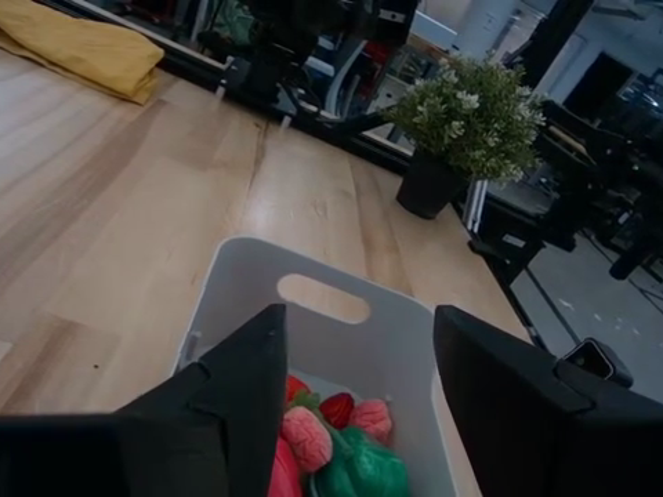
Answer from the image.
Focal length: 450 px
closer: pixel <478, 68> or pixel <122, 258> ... Pixel <122, 258>
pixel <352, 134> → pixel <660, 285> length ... 5.585 m
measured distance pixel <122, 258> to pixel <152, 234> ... 0.041 m
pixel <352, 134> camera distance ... 0.742 m
